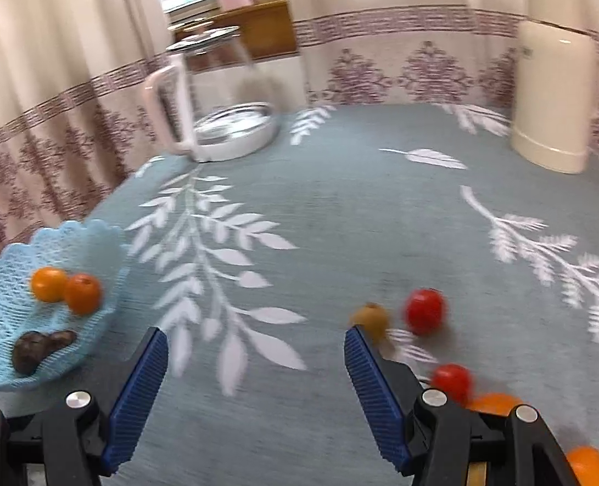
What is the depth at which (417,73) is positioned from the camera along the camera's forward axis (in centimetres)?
54.6

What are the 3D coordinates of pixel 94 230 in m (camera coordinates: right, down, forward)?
(-0.209, -0.013, 0.301)

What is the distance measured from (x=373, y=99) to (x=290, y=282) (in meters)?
0.47

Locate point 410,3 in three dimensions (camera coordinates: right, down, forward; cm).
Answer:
(21.1, -41.7, 46.3)

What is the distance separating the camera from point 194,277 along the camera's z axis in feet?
0.96

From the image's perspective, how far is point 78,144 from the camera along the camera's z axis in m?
0.66

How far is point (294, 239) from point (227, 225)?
0.262 ft

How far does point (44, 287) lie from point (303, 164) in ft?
1.09

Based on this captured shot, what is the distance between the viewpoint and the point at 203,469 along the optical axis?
15.8 cm

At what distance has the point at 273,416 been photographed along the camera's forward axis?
0.18 meters

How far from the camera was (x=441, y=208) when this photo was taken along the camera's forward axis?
31.1cm

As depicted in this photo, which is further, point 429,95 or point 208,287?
point 429,95

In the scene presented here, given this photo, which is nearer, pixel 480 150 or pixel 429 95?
pixel 480 150

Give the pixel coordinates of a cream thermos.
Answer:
(553, 80)

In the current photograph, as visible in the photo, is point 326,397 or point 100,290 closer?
point 326,397

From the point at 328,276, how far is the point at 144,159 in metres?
0.62

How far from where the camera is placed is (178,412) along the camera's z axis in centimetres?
18.9

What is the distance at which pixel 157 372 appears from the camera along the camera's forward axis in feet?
0.31
